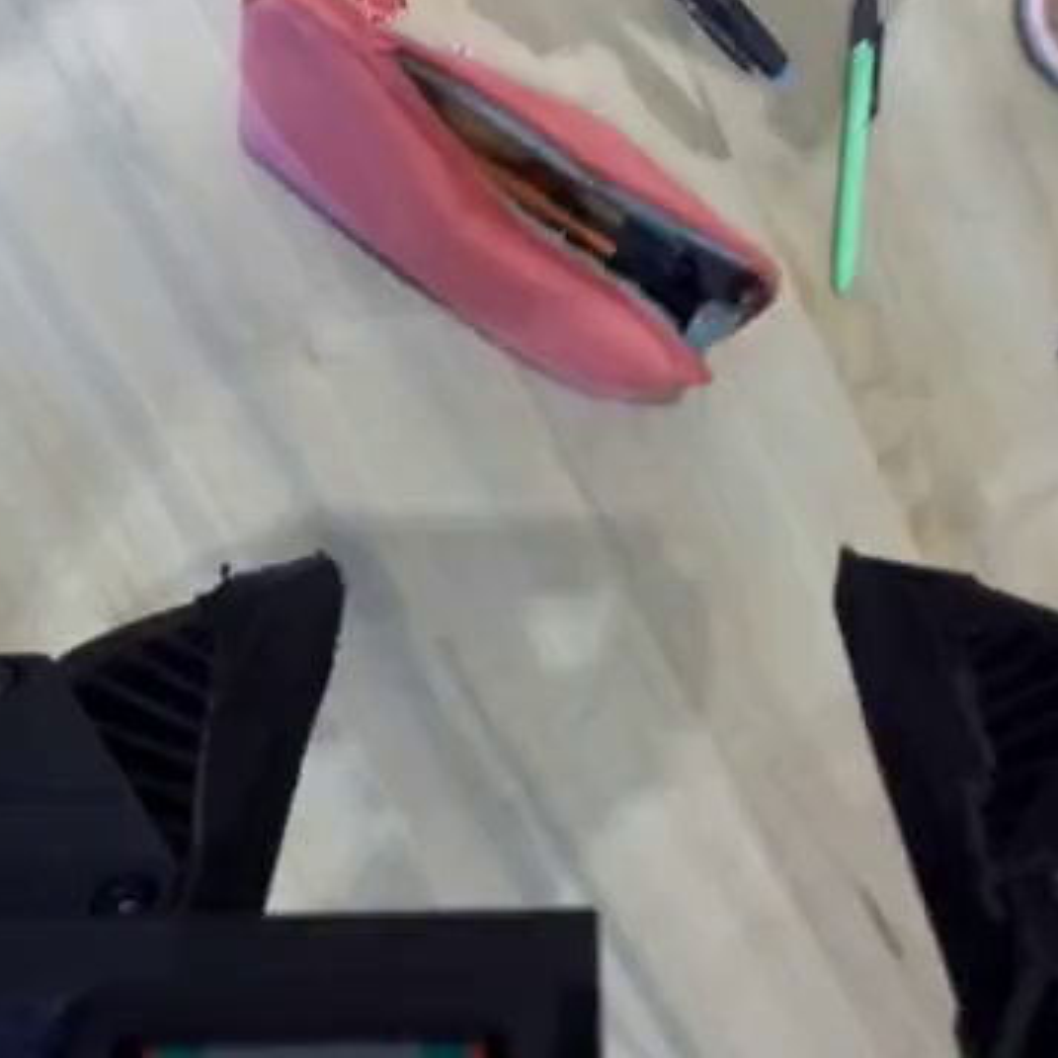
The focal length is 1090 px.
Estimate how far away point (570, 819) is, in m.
0.504
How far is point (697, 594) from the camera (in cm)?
50.9
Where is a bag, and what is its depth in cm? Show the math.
Location: (496, 200)
Endpoints: (410, 280), (547, 93)
Apparent size = √((547 - 410)² + (280 - 93)²) = 232 px
True size ≈ 9.0 cm
Depth = focal length · true size / apparent size = 1090 · 9.0 / 232 = 42.3 cm
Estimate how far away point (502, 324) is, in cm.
44.3
